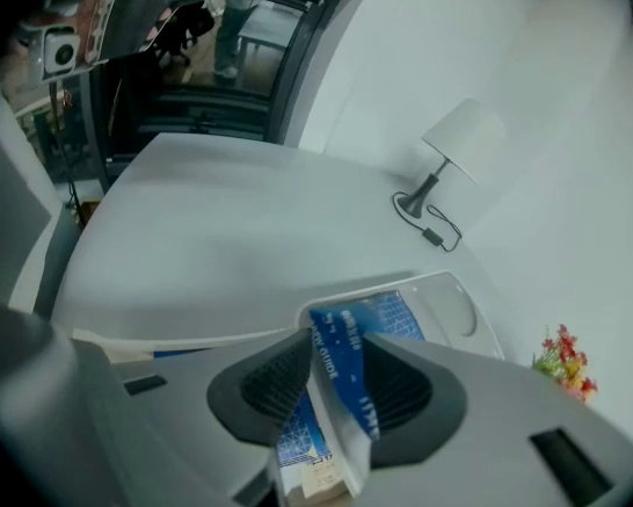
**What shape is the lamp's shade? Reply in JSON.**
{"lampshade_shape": "tapered cylinder"}

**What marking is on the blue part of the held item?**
It has white printed lettering on it.

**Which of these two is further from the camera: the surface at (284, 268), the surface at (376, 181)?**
surface at (376, 181)

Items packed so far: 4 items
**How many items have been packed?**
4 items

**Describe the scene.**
A gripper with two dark, ridged fingers is holding a blue and white item over a white table. A lamp with its cord and plug sits near the white wall, and red and yellow flowers are visible on the right. Behind the table, a dark-framed glass opening shows part of a person standing.

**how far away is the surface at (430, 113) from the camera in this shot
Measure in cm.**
47.4

